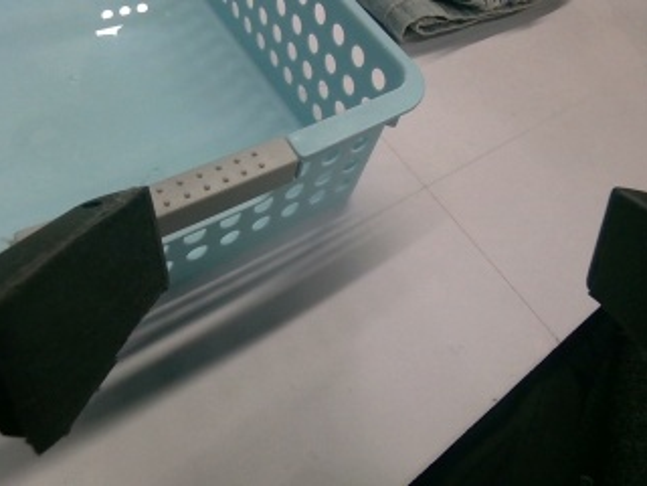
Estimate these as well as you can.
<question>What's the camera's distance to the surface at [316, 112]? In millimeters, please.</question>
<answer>about 233 millimeters</answer>
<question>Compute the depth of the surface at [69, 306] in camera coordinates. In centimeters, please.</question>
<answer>about 6.6 centimeters</answer>
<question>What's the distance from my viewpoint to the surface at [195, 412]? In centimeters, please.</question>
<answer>about 17.3 centimeters</answer>
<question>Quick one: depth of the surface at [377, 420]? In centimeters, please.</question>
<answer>about 18.3 centimeters</answer>
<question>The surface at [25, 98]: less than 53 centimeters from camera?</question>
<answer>yep</answer>
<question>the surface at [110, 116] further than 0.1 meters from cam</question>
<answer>yep</answer>
